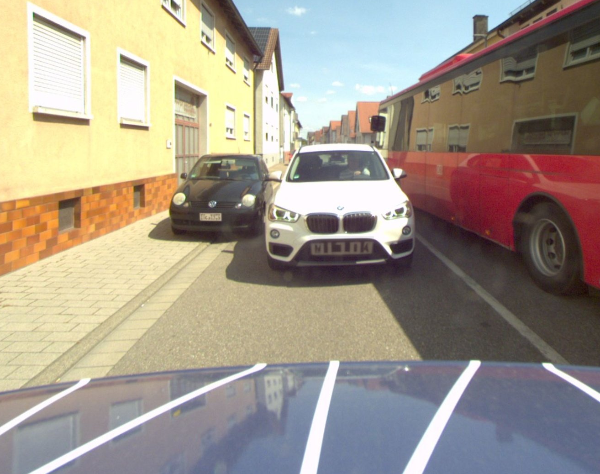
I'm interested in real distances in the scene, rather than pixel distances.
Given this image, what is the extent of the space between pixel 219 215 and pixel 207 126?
782cm

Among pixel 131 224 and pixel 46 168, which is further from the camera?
pixel 131 224

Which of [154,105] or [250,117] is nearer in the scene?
[154,105]

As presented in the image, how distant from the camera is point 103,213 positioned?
747 centimetres

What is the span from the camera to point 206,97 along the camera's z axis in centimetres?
1344

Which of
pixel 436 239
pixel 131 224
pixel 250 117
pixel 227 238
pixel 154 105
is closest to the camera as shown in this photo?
pixel 227 238

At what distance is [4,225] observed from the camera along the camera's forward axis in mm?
5227

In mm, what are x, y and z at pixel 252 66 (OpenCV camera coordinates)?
(-2653, -9492, 22187)

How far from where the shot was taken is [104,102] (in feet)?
23.9

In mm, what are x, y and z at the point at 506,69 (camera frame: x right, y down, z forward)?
(2569, -2051, 4664)

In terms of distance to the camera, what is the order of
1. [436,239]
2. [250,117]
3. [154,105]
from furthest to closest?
[250,117] → [154,105] → [436,239]

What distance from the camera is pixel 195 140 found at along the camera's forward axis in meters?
13.6

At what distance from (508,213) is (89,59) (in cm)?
677

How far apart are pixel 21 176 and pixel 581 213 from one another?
6.35 metres

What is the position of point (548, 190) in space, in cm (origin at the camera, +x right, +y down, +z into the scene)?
(248, -45, 394)

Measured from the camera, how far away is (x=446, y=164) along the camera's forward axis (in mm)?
6629

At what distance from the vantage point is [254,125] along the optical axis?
23.5 meters

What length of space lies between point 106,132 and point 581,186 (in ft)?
23.7

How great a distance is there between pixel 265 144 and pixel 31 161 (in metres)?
23.1

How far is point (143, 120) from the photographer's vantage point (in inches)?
354

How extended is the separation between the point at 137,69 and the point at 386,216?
6.56 meters

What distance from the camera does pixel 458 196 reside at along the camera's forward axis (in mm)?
6160
